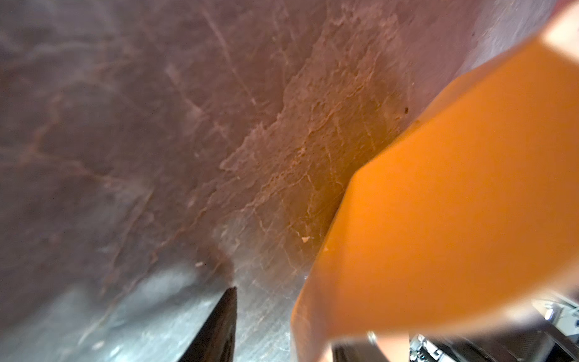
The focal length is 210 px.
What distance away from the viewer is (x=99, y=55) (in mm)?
42

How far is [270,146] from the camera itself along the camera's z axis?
80 millimetres

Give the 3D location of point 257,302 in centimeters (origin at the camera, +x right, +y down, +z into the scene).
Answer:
(-1.9, 6.5, 12.1)

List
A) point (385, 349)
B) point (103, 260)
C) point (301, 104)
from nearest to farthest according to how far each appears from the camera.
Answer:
point (103, 260), point (301, 104), point (385, 349)

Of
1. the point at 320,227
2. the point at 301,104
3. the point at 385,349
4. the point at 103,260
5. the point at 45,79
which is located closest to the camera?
the point at 45,79

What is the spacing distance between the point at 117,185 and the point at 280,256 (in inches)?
3.30

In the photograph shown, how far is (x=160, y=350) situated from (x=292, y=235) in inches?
2.94

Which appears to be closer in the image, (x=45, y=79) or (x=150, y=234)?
(x=45, y=79)

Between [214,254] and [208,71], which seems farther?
[214,254]

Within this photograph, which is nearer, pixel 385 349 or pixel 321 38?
pixel 321 38

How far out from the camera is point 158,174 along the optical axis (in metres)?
0.059

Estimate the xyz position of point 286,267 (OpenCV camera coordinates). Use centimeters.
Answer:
(-0.2, 4.8, 12.6)

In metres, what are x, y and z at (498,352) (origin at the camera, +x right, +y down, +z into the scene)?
(0.207, 0.158, 0.219)

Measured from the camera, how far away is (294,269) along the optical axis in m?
0.133

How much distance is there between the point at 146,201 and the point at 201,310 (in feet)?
0.198

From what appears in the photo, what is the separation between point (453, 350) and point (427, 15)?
0.942 ft

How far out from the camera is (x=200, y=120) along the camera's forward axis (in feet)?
0.197

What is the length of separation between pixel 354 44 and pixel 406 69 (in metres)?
0.048

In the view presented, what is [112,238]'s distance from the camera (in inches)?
2.30

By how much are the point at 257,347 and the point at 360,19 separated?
184mm

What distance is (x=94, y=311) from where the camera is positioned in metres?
0.064

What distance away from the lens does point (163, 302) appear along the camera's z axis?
0.261 ft

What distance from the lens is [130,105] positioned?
0.049 m
